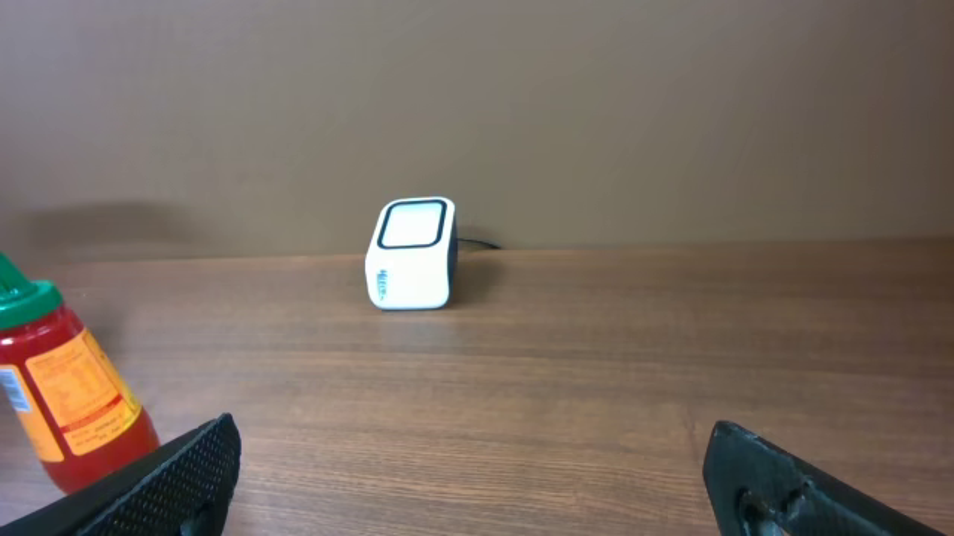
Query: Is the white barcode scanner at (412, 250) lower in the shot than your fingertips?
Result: no
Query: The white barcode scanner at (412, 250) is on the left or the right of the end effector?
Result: left
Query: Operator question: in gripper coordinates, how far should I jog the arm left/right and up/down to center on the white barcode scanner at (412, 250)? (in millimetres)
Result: left: 66 and down: 126
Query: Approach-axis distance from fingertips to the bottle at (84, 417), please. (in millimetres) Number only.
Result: 159
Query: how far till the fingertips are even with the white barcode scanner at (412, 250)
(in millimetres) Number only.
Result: 399
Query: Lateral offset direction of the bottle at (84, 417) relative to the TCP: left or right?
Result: left
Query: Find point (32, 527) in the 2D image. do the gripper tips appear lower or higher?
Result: higher
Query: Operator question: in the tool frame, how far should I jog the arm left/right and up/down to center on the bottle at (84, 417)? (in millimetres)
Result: left: 244 and down: 140
